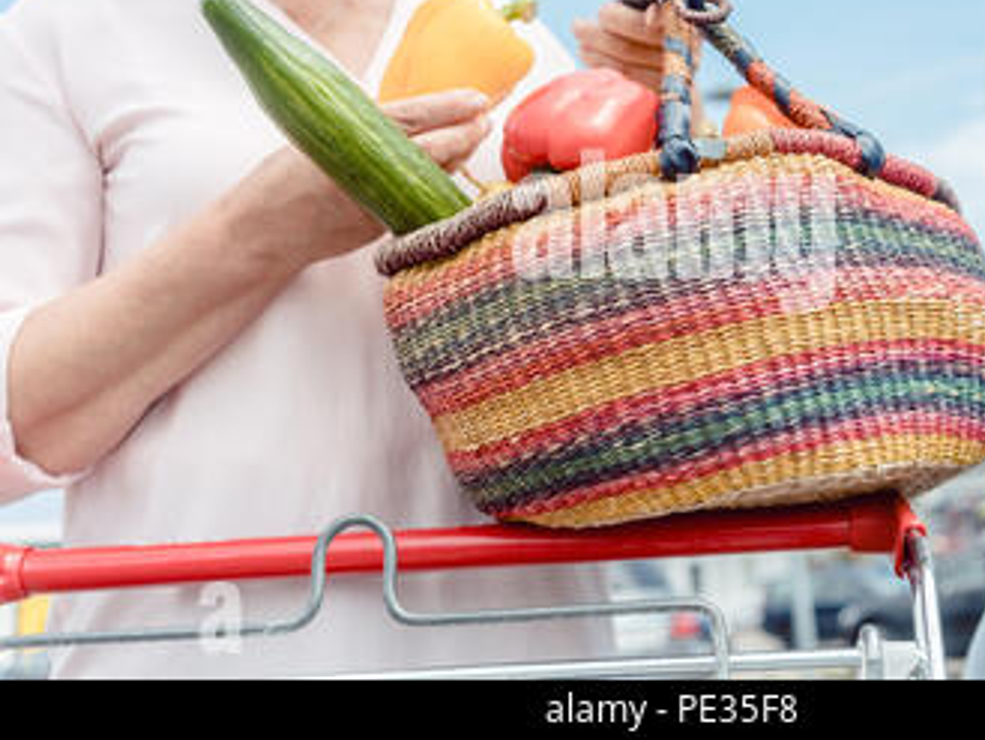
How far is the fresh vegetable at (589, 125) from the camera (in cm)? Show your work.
Opposite edges: (502, 138), (659, 101)
Actual size ≈ 11.4 cm
Size in pixels = √((659 - 502)² + (138 - 101)²) = 161 px
Focal length ≈ 1400 px
Distance = focal length · actual size / size in pixels = 1400 · 11.4 / 161 = 99.1 cm
